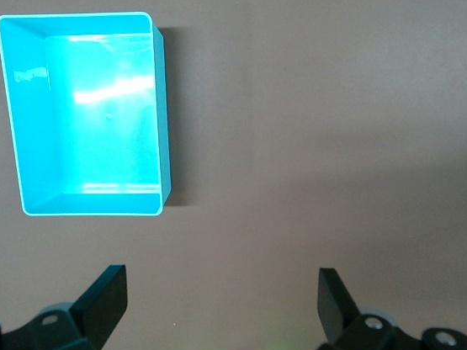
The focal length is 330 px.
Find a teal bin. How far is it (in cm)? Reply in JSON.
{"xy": [84, 75], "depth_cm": 60.2}
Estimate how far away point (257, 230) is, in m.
0.649
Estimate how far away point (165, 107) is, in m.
0.598
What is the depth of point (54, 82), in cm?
60.5
